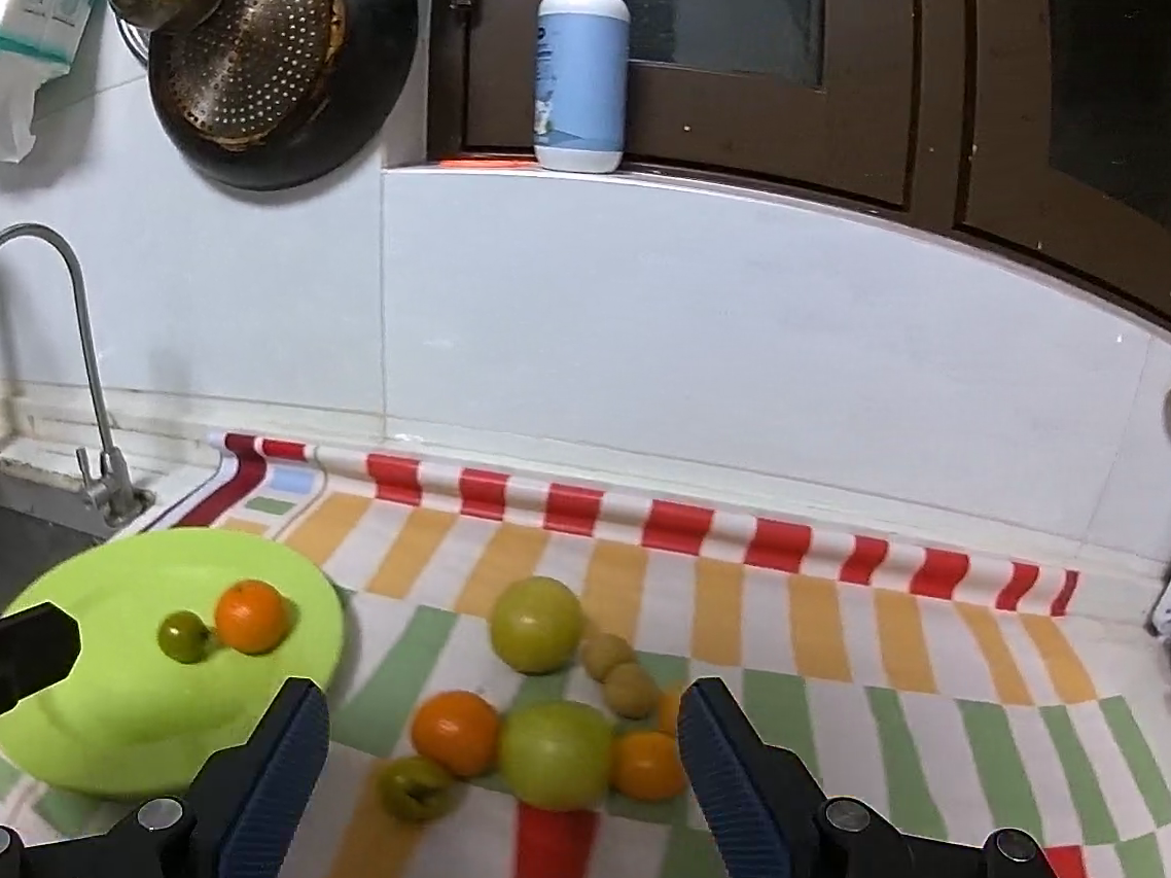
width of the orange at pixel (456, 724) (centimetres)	3.8
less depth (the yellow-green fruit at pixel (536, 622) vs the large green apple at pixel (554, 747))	large green apple
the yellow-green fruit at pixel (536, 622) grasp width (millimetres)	47
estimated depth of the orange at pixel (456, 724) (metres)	0.258
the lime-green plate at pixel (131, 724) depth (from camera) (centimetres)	26.6
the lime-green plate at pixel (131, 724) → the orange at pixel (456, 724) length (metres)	0.167
